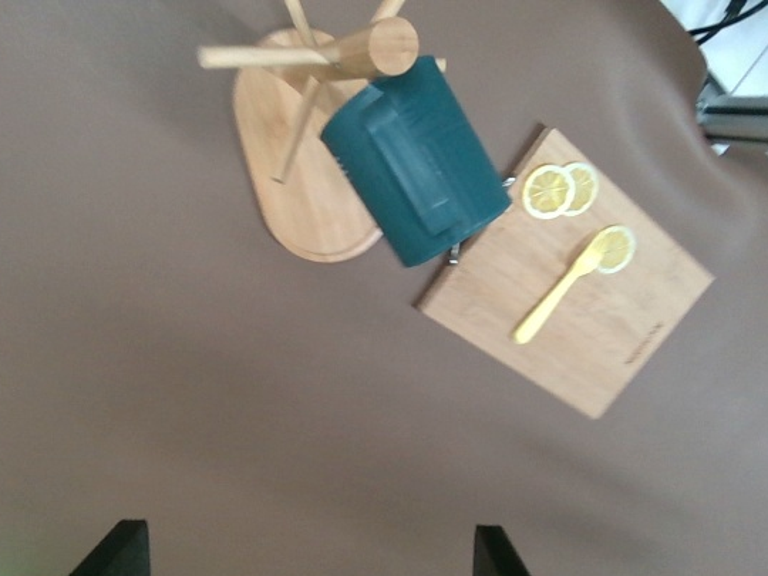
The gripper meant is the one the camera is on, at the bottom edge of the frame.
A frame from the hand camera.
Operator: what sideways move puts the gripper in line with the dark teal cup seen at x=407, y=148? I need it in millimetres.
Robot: right: 40 mm
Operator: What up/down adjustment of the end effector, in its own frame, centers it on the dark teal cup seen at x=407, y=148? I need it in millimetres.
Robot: up: 151 mm
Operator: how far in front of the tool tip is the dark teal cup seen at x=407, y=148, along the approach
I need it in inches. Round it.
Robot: approx. 5 in
